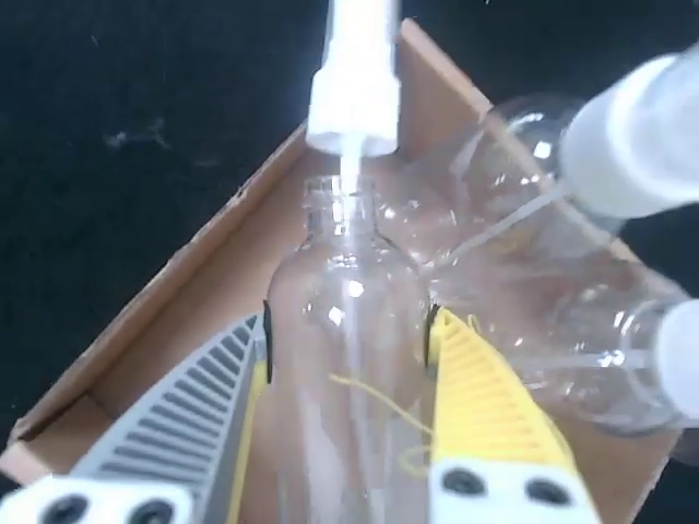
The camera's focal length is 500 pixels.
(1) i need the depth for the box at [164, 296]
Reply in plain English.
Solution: The box at [164, 296] has a depth from the camera of 16.0 cm.
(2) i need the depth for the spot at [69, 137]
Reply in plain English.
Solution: The spot at [69, 137] has a depth from the camera of 17.0 cm.
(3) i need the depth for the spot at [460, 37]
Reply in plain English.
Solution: The spot at [460, 37] has a depth from the camera of 20.2 cm.
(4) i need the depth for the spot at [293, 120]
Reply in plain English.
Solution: The spot at [293, 120] has a depth from the camera of 18.6 cm.
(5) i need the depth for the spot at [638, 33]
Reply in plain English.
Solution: The spot at [638, 33] has a depth from the camera of 22.1 cm.
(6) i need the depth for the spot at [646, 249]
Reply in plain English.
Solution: The spot at [646, 249] has a depth from the camera of 21.8 cm.
